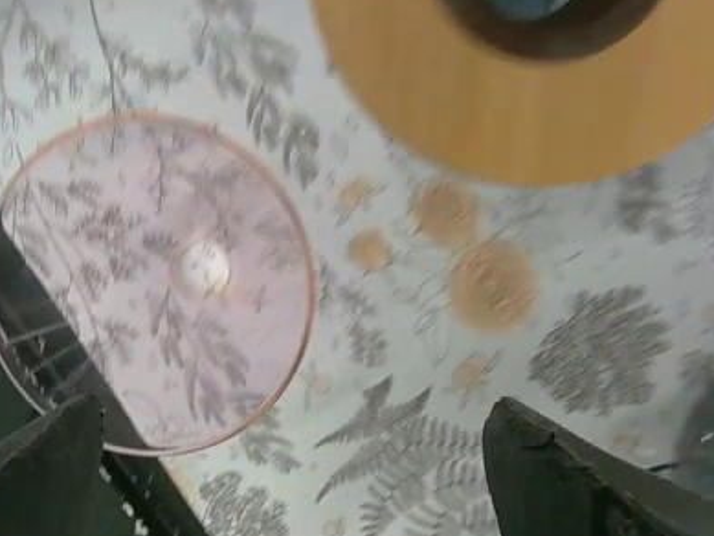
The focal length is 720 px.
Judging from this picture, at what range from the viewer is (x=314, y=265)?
33.2 centimetres

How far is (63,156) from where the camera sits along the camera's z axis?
0.327 metres

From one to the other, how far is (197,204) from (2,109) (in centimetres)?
10.0

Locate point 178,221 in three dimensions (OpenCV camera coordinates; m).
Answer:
(-0.082, -0.021, 0.330)

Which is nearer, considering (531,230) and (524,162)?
(524,162)

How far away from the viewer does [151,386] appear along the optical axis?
337 mm

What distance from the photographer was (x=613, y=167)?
0.187 meters

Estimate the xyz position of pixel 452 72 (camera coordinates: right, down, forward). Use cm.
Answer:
(2.3, -4.8, 18.5)

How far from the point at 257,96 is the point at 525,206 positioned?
0.129 m

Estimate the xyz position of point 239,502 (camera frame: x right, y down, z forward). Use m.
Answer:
(-0.058, 0.115, 0.342)

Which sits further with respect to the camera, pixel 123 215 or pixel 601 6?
pixel 123 215

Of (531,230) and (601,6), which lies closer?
(601,6)

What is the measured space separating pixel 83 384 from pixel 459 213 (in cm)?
19.6

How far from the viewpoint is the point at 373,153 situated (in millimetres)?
328

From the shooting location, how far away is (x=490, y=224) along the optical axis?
0.331 m

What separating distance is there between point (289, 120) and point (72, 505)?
232mm

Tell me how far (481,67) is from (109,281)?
0.216 m

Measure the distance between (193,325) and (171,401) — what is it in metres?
0.039

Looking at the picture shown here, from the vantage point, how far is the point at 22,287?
333mm

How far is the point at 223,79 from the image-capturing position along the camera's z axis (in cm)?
32.5

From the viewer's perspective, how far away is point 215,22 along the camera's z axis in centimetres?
32.3
